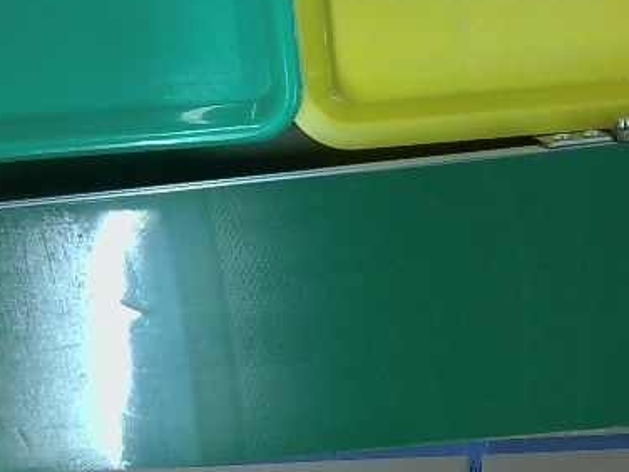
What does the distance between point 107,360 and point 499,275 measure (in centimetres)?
21.0

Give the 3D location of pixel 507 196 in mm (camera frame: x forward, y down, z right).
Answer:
(378, -20, 96)

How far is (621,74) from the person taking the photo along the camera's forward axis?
418 mm

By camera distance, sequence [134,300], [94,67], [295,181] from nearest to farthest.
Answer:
[295,181] < [134,300] < [94,67]

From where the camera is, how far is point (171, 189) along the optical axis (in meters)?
0.399

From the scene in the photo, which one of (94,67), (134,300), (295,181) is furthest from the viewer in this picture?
(94,67)

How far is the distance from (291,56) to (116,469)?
242 millimetres

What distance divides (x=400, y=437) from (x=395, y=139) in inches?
6.30

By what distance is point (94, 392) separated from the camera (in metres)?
0.429

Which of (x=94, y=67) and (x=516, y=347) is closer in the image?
(x=516, y=347)

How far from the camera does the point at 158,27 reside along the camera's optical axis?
1.452 feet

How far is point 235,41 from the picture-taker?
1.437 feet

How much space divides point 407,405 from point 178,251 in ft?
0.472

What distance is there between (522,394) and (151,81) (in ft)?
0.884

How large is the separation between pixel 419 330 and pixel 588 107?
14.9 cm

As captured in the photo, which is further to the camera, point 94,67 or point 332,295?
point 94,67

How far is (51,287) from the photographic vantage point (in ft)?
1.372

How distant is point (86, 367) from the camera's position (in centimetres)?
42.6

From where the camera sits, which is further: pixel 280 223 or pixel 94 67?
pixel 94 67

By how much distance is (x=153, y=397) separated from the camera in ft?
1.397

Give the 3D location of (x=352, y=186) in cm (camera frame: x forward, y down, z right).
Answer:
(38.6, -2.5, 1.9)

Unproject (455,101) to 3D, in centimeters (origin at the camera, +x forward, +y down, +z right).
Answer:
(42.5, -7.5, 7.9)

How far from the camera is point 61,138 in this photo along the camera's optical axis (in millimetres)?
447
